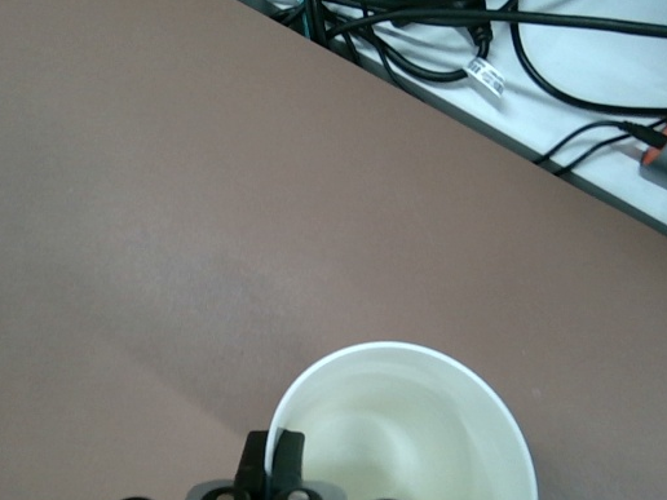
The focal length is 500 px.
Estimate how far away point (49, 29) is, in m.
0.332
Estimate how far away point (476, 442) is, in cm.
16.2
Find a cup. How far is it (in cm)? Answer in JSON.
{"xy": [400, 423], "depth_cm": 18.9}
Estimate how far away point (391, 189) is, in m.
0.297
